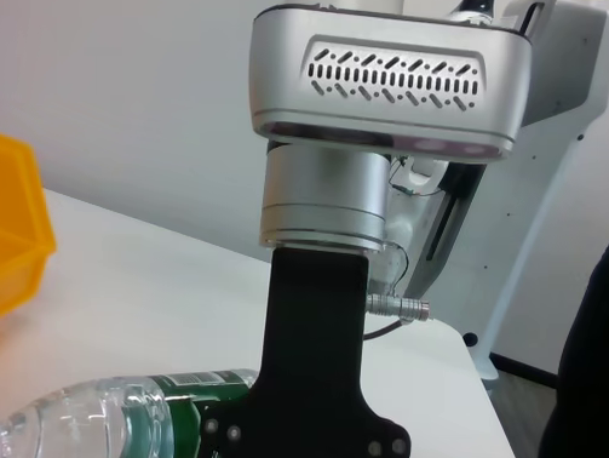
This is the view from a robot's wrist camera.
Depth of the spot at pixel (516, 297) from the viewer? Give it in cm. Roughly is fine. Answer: 302 centimetres
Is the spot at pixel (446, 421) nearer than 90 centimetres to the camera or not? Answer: Yes
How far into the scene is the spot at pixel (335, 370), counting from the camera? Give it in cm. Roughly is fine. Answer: 27 centimetres
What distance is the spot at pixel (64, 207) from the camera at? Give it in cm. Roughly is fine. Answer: 77 centimetres
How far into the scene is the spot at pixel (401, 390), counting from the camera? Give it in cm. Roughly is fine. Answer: 61 centimetres
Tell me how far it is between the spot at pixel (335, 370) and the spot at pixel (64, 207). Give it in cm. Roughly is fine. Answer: 57 centimetres
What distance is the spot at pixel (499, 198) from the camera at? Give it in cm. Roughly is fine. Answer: 209 centimetres
